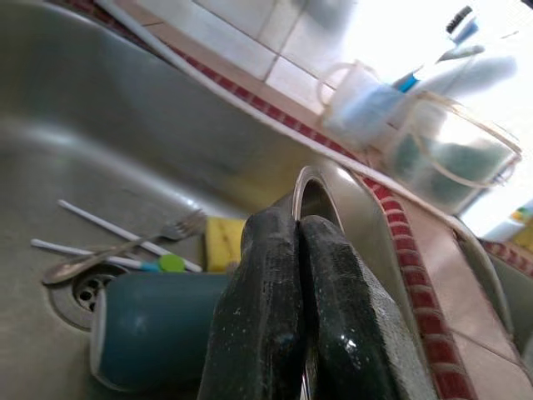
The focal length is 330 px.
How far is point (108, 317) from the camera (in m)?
0.21
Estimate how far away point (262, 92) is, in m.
0.38
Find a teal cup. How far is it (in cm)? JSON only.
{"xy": [152, 317], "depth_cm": 21.7}
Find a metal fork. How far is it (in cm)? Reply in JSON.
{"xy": [176, 231], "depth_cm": 37.3}
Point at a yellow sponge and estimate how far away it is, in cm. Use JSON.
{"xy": [222, 231], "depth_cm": 37.0}
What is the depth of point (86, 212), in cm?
33.4
